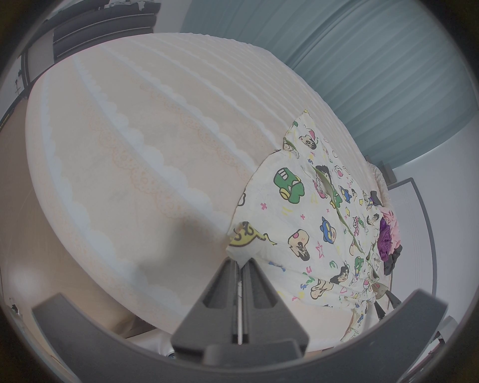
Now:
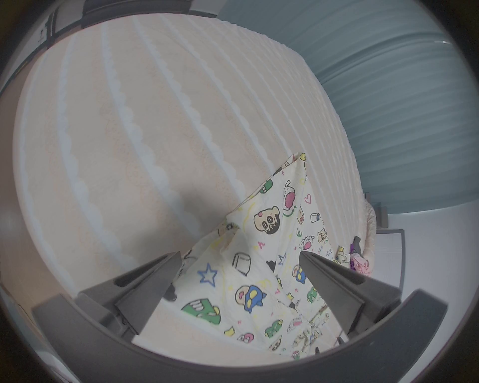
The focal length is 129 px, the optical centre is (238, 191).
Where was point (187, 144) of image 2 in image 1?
[221, 107]
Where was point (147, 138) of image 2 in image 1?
[189, 102]
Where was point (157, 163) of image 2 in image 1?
[204, 117]
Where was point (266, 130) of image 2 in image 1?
[269, 100]
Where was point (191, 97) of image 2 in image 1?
[209, 81]
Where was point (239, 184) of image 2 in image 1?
[268, 133]
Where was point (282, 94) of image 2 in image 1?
[268, 78]
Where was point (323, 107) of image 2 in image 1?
[301, 86]
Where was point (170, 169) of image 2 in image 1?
[215, 121]
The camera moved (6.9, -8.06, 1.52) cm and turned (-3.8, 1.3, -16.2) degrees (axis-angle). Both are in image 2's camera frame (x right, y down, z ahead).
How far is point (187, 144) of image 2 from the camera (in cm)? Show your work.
In image 1: (221, 107)
Lens distortion: too large to triangulate
Estimated depth: about 14.4 cm
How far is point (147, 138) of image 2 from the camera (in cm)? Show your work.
In image 1: (189, 102)
Lens distortion: too large to triangulate
Estimated depth: about 11.8 cm
